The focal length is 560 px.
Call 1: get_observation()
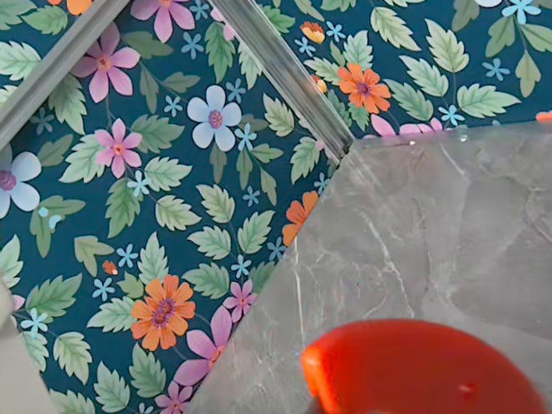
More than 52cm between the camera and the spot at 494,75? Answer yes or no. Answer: Yes.
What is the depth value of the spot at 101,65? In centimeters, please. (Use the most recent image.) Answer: Roughly 73.4cm from the viewpoint.
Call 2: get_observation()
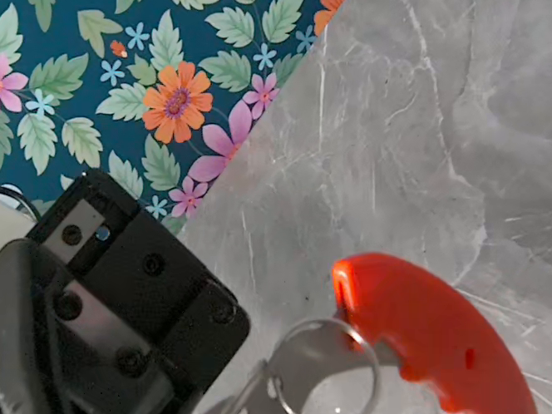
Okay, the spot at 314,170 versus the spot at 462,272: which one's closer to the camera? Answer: The spot at 462,272 is closer.
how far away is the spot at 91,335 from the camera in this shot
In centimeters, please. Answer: About 14.7cm from the camera.
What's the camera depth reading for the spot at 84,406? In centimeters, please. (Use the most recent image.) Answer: 13.5cm from the camera.
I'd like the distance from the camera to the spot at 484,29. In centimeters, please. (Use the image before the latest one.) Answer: It's roughly 62.5cm from the lens.
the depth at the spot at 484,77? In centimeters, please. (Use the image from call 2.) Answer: About 52.1cm.
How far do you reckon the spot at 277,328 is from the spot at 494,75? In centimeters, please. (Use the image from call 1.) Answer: About 37.9cm apart.
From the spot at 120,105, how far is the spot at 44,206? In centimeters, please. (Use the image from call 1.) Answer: The distance is about 16.2cm.
